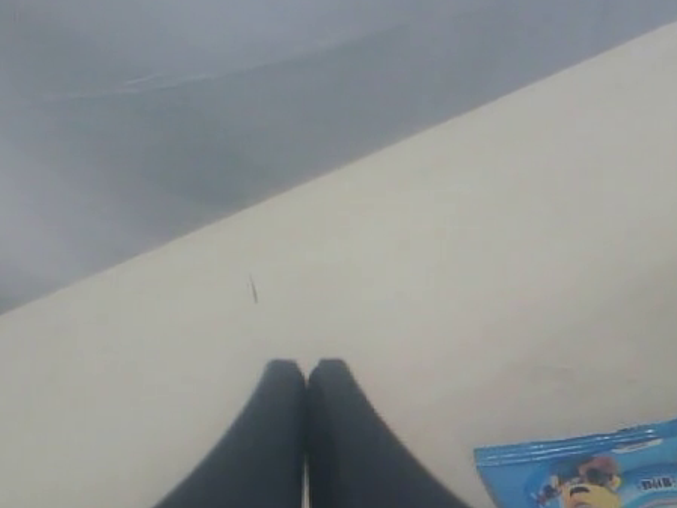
From the lens, the spot at pixel 234,452 is about 0.09 m away.
The actual distance between the spot at pixel 234,452 and the spot at pixel 183,130 is close to 0.64 m.
Between the spot at pixel 641,94 and the spot at pixel 70,58, the distance is 0.46 m.
In the real scene, the spot at pixel 593,469 and the spot at pixel 234,223 are separated by 0.30 m, point to point.
The extra depth of the spot at pixel 70,58 over the spot at pixel 593,469 is 0.25 m.
Comparing how far the spot at pixel 297,175 and the spot at pixel 234,223 are from the camera, the nearer is the spot at pixel 234,223.
As far as I can tell, the spot at pixel 641,94 is 0.58 m from the camera.
In this image, the depth of the spot at pixel 183,130 is roughly 0.69 m.
